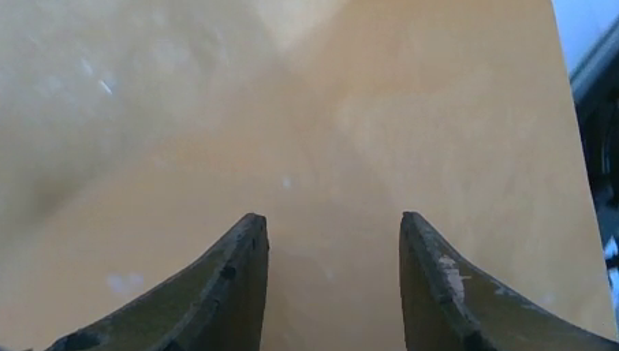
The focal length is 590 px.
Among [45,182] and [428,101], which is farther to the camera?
[428,101]

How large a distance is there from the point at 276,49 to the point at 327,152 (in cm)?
4.1

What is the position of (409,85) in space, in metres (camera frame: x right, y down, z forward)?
(0.039, -0.035, 0.227)

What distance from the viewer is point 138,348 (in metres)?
0.071

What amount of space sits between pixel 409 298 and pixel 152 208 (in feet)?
0.303

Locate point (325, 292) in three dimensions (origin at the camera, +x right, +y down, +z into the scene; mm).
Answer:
(6, 42, 215)

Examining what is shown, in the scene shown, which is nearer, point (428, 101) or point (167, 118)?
point (167, 118)

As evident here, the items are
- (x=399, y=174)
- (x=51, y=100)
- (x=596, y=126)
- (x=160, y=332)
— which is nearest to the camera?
(x=160, y=332)

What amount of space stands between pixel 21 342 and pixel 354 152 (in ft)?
0.396

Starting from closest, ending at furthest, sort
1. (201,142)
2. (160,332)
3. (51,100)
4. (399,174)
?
(160,332) < (51,100) < (201,142) < (399,174)

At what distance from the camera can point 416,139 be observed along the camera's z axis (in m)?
0.230

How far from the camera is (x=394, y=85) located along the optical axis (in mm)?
223

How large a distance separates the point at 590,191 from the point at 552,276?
5.6 cm

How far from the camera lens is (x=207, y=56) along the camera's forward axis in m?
0.183

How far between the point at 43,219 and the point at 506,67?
0.619 ft

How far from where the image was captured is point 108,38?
0.550 ft

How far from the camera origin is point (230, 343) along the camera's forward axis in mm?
96

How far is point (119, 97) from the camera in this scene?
17.1 centimetres

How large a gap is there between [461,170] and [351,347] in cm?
8.4

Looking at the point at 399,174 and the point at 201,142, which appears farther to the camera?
the point at 399,174

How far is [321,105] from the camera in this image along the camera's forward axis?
0.208m

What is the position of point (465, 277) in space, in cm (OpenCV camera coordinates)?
(2.6, 1.7, 9.8)

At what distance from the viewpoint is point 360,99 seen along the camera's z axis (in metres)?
0.216
